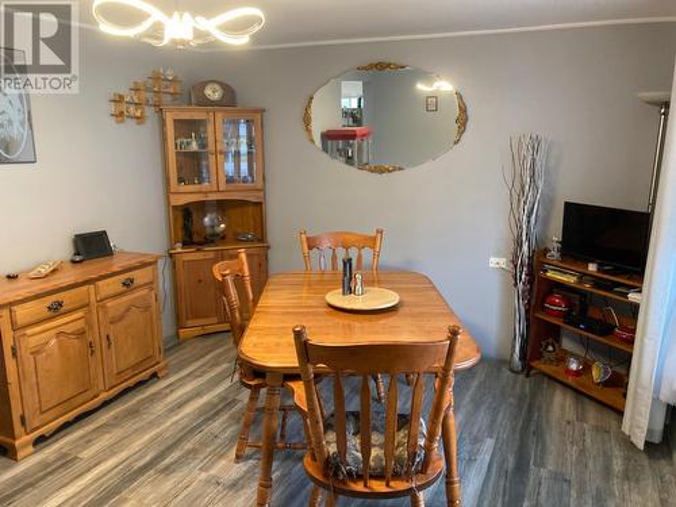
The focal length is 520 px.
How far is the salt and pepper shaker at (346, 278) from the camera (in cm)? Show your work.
Edges: (347, 256), (347, 295)
Actual size ≈ 18.3 cm
Apparent size = 295 - 256 = 39 px
Depth = focal length × actual size / apparent size = 520 × 18.3 / 39 = 244.0 cm
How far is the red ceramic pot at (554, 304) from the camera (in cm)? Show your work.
Edges: (542, 305), (569, 305)
Actual size ≈ 17.1 cm
Apparent size = 569 - 542 = 27 px
Depth = focal length × actual size / apparent size = 520 × 17.1 / 27 = 329.3 cm
